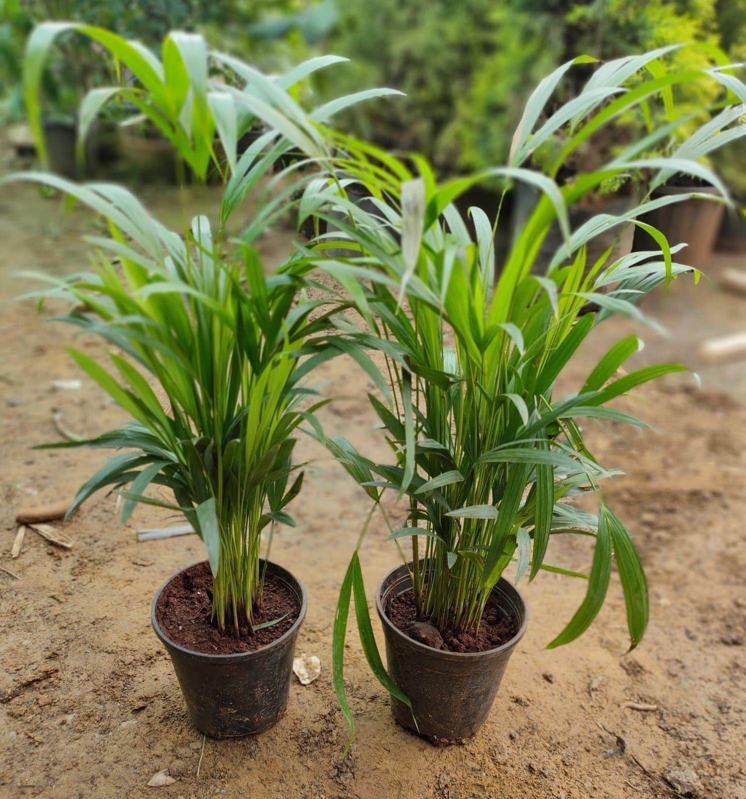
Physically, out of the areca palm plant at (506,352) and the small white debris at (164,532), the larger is the areca palm plant.
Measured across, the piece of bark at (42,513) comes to 2 cm.
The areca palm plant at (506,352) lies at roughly 99 cm from the camera.
